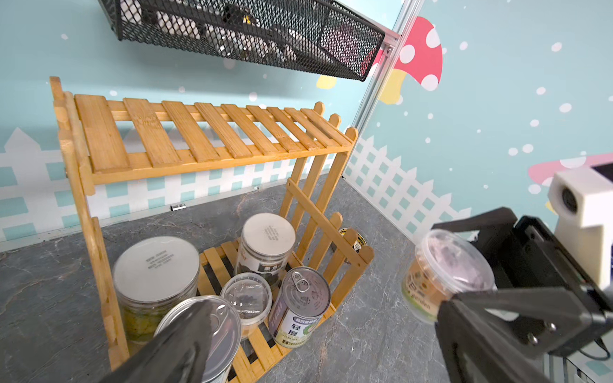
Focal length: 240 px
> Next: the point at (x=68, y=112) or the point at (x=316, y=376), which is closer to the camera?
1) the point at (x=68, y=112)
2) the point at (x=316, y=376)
1)
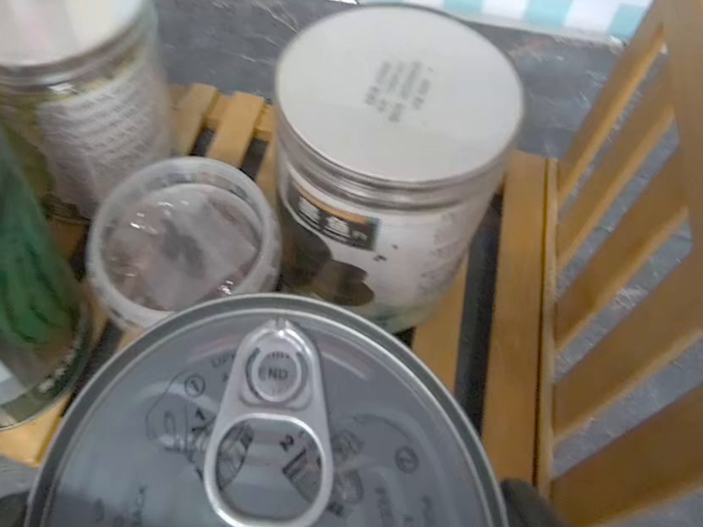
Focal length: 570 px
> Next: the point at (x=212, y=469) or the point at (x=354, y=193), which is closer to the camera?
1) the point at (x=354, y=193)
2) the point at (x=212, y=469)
2)
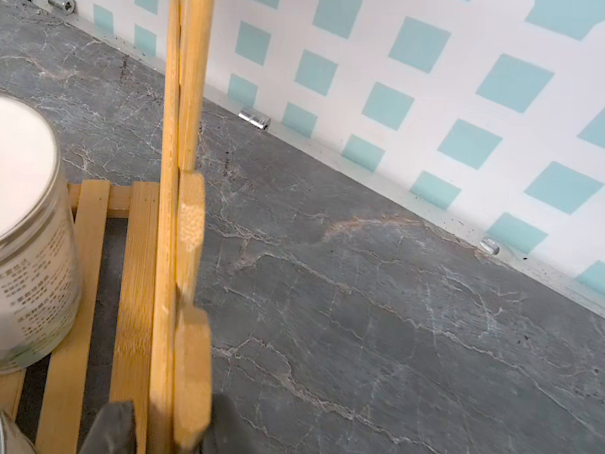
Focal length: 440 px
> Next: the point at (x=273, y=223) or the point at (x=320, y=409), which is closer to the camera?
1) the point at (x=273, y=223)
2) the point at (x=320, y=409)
2)
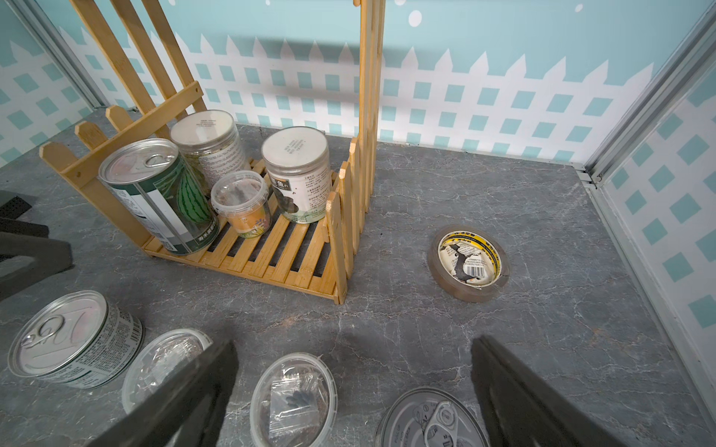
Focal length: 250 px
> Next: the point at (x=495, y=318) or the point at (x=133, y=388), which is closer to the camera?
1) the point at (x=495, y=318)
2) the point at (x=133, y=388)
2)
